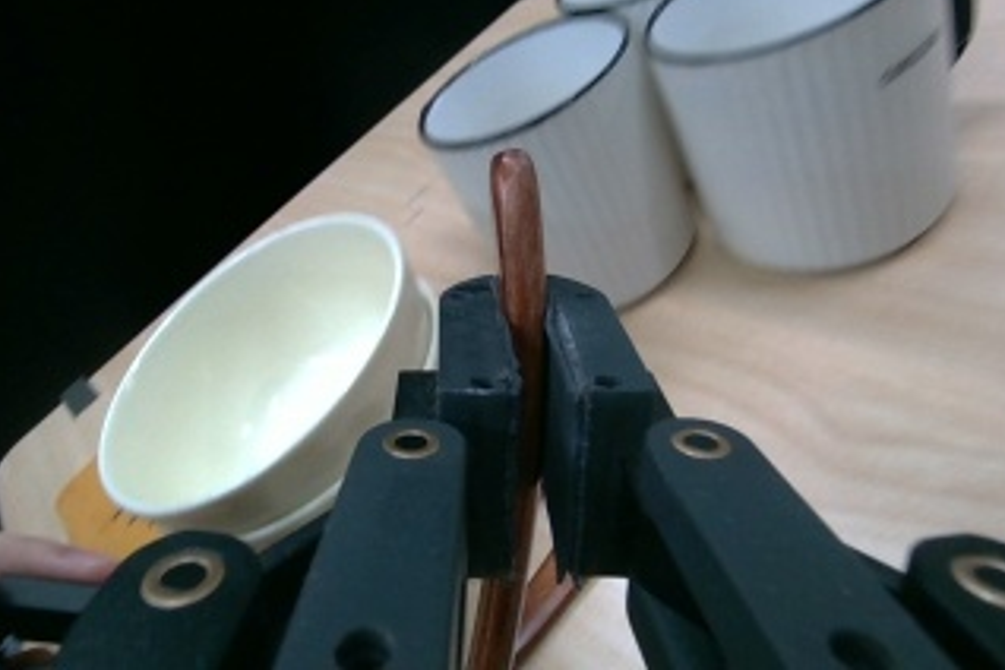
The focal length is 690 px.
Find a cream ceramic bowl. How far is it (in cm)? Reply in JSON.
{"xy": [257, 383], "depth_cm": 27.9}
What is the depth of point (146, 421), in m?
0.24
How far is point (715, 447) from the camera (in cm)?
7.1
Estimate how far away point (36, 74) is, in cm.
110.6
